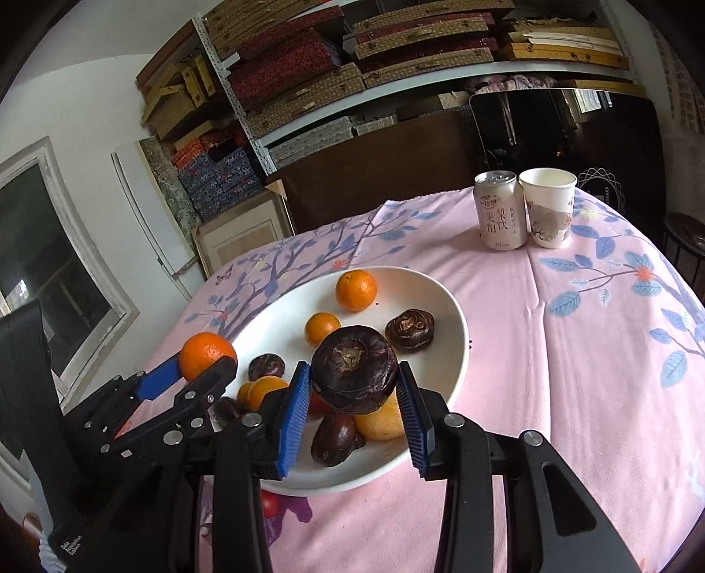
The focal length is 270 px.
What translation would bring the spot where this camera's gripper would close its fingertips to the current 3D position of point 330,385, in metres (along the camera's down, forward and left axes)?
(0.000, -0.017, 0.011)

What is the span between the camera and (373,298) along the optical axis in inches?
11.51

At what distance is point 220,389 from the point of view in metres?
0.144

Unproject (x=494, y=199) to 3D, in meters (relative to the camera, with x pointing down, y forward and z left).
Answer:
(-0.113, 0.261, -0.157)

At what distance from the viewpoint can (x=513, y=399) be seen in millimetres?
163

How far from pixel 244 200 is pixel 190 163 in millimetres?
516

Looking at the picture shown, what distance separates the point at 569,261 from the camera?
230mm

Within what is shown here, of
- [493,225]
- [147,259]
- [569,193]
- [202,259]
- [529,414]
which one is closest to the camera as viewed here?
[529,414]

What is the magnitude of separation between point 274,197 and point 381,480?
1.180 meters

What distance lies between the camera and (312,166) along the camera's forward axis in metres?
1.050

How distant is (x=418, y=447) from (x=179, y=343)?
498mm

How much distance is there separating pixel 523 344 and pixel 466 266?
13.5cm

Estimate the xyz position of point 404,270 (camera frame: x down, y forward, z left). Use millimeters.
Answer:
(-32, 286, -53)

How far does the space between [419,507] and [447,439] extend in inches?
4.34

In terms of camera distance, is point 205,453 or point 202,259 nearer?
point 205,453

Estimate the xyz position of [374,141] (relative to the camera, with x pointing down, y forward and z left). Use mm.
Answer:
(-623, 931, -79)

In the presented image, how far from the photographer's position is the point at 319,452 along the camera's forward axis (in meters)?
0.157

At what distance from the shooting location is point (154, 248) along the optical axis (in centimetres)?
114.2

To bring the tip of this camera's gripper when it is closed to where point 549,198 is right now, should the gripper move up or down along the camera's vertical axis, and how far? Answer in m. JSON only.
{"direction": "up", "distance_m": 0.145}

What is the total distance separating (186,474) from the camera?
0.054 metres

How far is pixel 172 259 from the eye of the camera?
1247 millimetres

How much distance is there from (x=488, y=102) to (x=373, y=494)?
1.061 metres

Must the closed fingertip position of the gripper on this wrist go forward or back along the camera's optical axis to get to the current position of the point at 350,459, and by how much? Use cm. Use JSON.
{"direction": "forward", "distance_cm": 3.9}

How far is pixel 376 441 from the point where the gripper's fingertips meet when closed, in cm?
7.6

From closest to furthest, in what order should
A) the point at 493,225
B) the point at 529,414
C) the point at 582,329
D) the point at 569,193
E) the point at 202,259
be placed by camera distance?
the point at 529,414 → the point at 582,329 → the point at 569,193 → the point at 493,225 → the point at 202,259

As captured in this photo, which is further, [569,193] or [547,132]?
[547,132]

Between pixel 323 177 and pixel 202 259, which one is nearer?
pixel 323 177
